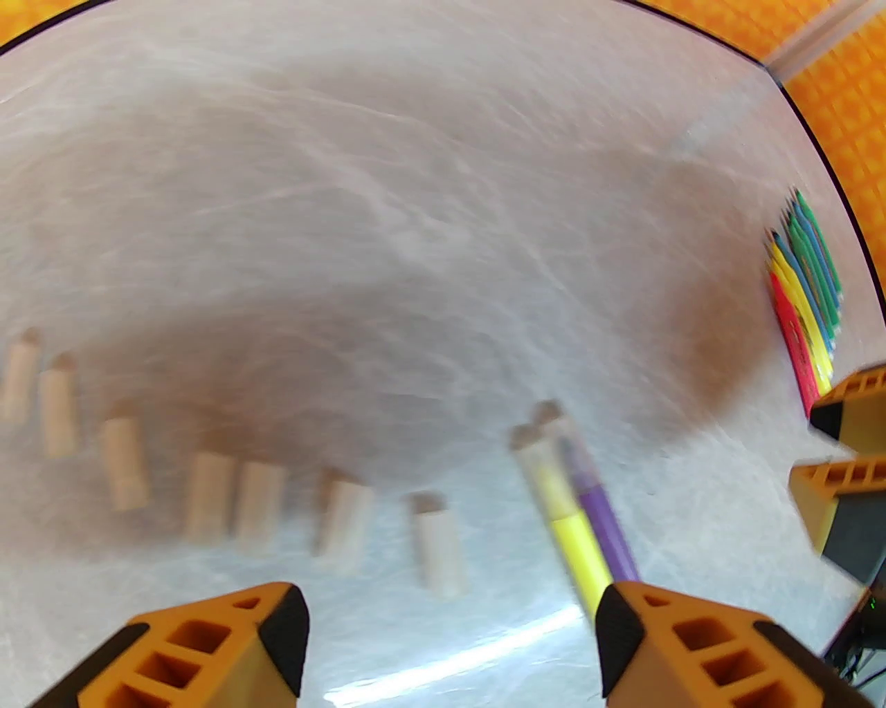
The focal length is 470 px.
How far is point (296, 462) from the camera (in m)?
0.176
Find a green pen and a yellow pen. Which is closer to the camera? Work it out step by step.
Green pen: pixel (801, 200), depth ≈ 33.1 cm
Yellow pen: pixel (534, 451), depth ≈ 19.8 cm
Compare the depths: 19.8 < 33.1
Closer: yellow pen
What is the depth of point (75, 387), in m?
0.153
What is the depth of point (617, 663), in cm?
7.4
